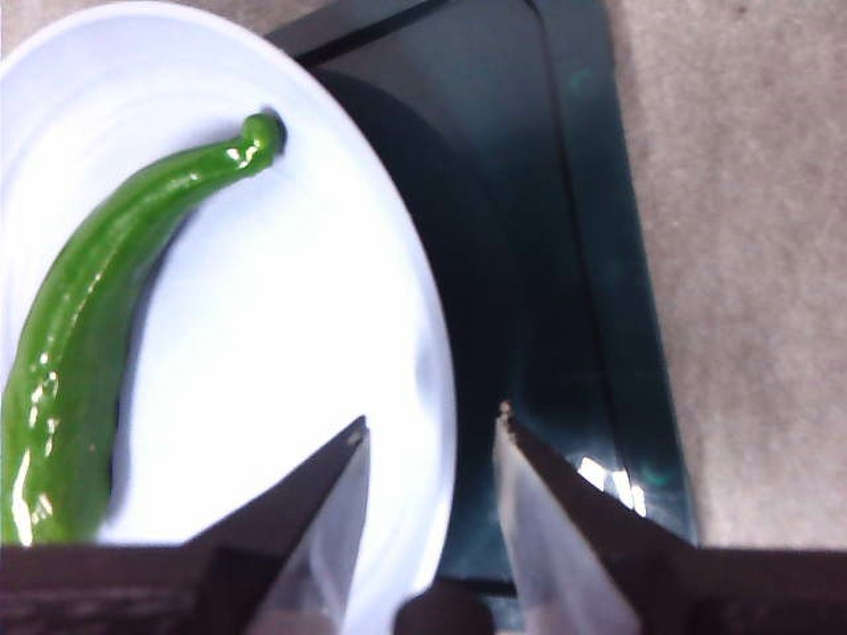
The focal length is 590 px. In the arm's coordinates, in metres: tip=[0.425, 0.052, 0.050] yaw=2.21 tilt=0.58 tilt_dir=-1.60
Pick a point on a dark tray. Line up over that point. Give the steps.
Dark tray: pixel (483, 99)
Going straight down, the gripper lands at: (459, 447)
Offset right in the picture ≈ -0.001 m
Offset up in the picture ≈ 0.081 m
Picture right, in the arm's axes = (cos(yaw), sin(yaw)) = (cos(2.21), sin(2.21)) = (-0.597, 0.803)
Picture up, in the arm's axes = (-sin(yaw), cos(yaw)) = (-0.803, -0.597)
Move = offset right × picture right + offset up × picture up = -0.001 × (-0.597, 0.803) + 0.081 × (-0.803, -0.597) = (-0.064, -0.049) m
Goal = tip + move = (0.425, 0.052) + (-0.064, -0.049) = (0.361, 0.003) m
Distance to move = √((-0.064)² + (-0.049)²) = 0.081 m
Lined up before moving (within 0.02 m)? 0.081 ≥ 0.02, so no
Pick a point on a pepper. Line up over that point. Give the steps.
Pepper: pixel (66, 376)
Going straight down, the gripper lands at: (459, 447)
Offset right in the picture ≈ -0.123 m
Offset up in the picture ≈ 0.009 m
Picture right, in the arm's axes = (cos(yaw), sin(yaw)) = (cos(2.21), sin(2.21)) = (-0.597, 0.803)
Picture up, in the arm's axes = (-sin(yaw), cos(yaw)) = (-0.803, -0.597)
Move = offset right × picture right + offset up × picture up = -0.123 × (-0.597, 0.803) + 0.009 × (-0.803, -0.597) = (0.066, -0.104) m
Goal = tip + move = (0.425, 0.052) + (0.066, -0.104) = (0.491, -0.052) m
Distance to move = √(0.066² + (-0.104)²) = 0.123 m
Lined up before moving (within 0.02 m)? 0.123 ≥ 0.02, so no
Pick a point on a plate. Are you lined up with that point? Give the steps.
Plate: pixel (293, 323)
Going straight down, the gripper lands at: (459, 447)
Offset right in the picture ≈ -0.058 m
Offset up in the picture ≈ 0.026 m
Picture right, in the arm's axes = (cos(yaw), sin(yaw)) = (cos(2.21), sin(2.21)) = (-0.597, 0.803)
Picture up, in the arm's axes = (-sin(yaw), cos(yaw)) = (-0.803, -0.597)
Move = offset right × picture right + offset up × picture up = -0.058 × (-0.597, 0.803) + 0.026 × (-0.803, -0.597) = (0.014, -0.062) m
Goal = tip + move = (0.425, 0.052) + (0.014, -0.062) = (0.439, -0.010) m
Distance to move = √(0.014² + (-0.062)²) = 0.064 m
Lined up (within 0.02 m)? 0.064 ≥ 0.02, so no
